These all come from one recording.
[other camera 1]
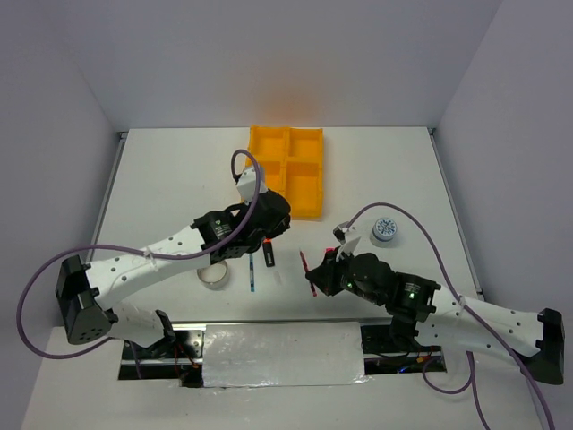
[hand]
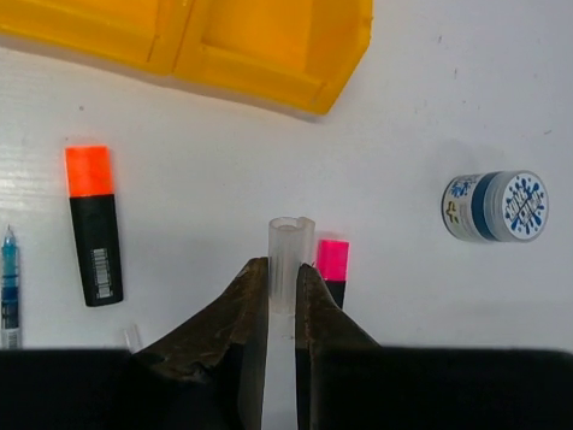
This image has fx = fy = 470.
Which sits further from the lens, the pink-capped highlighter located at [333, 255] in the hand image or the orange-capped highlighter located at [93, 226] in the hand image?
the pink-capped highlighter
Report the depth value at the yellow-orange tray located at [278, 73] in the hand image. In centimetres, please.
33.1 cm
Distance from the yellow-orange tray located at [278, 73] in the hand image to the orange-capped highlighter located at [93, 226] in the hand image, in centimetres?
16.2 cm
